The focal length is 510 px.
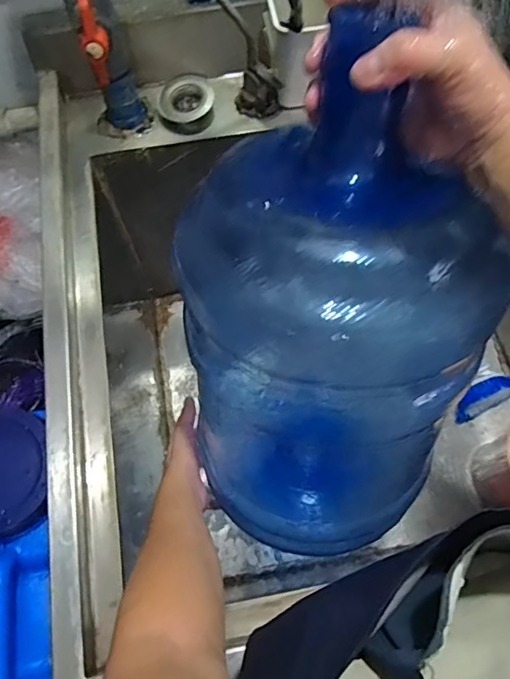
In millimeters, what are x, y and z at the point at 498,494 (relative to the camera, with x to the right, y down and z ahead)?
(368, 235, 772)

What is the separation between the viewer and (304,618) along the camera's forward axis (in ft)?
0.92

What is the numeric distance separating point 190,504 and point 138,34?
0.56 meters

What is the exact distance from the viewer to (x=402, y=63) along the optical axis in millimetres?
276

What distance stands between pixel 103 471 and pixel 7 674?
0.585ft

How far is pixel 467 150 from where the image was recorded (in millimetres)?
319

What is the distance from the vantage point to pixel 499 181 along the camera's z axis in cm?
31.4

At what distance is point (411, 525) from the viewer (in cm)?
81.7

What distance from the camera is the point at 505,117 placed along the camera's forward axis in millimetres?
301

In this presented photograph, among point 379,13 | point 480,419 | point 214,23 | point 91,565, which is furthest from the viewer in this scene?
point 480,419

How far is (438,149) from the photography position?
12.99 inches

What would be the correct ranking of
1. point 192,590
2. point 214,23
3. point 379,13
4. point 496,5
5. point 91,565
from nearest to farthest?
1. point 379,13
2. point 192,590
3. point 91,565
4. point 496,5
5. point 214,23

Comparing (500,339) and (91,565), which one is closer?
(91,565)

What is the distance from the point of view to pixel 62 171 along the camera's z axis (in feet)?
1.91

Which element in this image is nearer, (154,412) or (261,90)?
(261,90)

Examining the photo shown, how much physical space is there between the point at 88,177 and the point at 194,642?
50.0cm

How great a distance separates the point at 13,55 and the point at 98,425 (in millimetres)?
515

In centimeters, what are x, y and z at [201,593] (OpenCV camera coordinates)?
(-3.9, 18.9, 37.9)

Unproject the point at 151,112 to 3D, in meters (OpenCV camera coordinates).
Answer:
(-0.129, -0.283, 0.635)

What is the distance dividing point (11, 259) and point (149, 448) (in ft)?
1.26

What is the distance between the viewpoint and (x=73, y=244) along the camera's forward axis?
56.2cm

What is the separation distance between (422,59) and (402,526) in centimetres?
71.9

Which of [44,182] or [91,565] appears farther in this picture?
[44,182]
